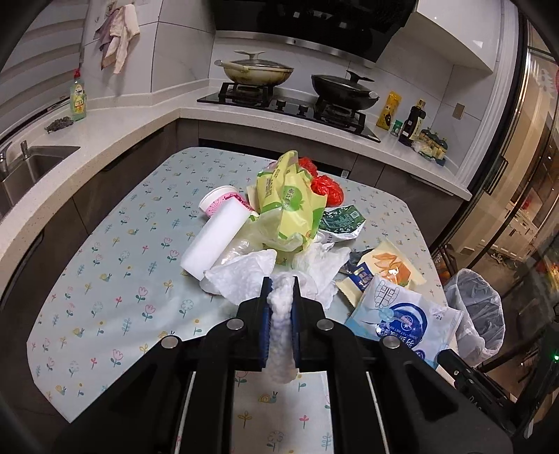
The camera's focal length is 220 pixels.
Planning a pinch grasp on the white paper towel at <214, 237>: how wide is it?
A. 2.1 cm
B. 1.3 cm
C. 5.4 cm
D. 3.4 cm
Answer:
D. 3.4 cm
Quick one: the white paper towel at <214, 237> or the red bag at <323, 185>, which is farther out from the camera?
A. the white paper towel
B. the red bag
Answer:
B. the red bag
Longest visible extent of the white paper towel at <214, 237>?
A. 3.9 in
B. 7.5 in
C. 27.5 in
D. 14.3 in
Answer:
A. 3.9 in
